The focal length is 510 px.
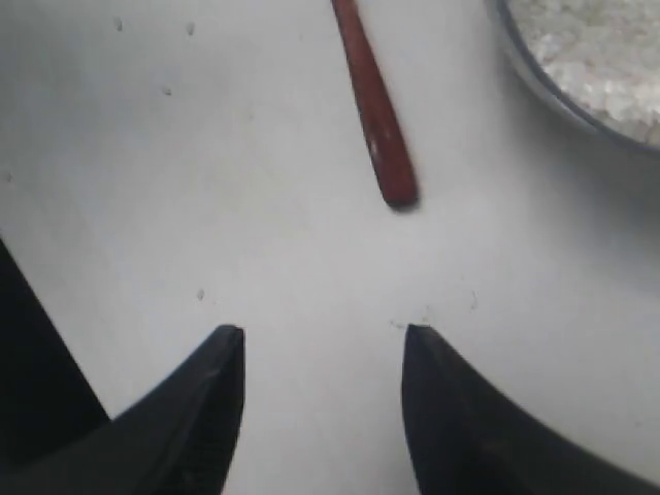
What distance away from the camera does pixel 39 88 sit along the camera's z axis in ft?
0.732

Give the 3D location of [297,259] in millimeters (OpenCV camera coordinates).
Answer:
(-14, 15, 230)

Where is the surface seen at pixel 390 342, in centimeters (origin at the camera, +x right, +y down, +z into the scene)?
(2.8, 5.3, 23.3)

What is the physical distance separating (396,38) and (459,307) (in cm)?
11.7

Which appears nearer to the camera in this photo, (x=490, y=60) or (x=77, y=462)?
(x=77, y=462)

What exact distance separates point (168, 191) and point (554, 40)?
0.163 m

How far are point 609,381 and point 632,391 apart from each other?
0.037 feet

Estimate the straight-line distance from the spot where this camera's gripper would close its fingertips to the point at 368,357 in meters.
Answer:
0.121

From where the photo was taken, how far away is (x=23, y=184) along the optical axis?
0.233 m

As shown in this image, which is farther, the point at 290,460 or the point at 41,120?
the point at 290,460

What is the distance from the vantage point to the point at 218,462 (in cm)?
9.5

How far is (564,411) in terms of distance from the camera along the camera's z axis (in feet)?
0.758

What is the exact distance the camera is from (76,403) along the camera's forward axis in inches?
9.27

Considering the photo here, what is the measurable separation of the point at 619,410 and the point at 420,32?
0.186 meters

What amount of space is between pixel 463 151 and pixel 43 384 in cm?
21.4

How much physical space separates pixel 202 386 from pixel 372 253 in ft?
0.475

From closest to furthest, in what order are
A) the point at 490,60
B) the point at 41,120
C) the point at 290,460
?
the point at 490,60, the point at 41,120, the point at 290,460

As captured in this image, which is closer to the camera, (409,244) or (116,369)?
(409,244)

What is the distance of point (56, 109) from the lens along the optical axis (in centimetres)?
22.4

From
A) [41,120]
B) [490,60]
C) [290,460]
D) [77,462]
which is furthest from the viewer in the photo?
[290,460]

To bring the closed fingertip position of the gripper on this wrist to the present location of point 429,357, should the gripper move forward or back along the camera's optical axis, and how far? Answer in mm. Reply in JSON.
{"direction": "back", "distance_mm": 21}

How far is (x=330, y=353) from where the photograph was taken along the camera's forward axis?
0.238 m

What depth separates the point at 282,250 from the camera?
22.9 cm

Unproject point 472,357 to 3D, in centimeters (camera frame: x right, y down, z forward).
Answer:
(6.5, 5.9, 23.0)

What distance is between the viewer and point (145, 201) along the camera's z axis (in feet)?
0.753

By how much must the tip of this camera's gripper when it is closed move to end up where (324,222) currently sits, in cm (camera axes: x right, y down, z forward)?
(-0.1, -3.4, 10.4)

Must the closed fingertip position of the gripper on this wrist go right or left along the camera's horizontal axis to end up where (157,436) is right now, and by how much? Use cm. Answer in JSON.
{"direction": "left", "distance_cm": 2.3}
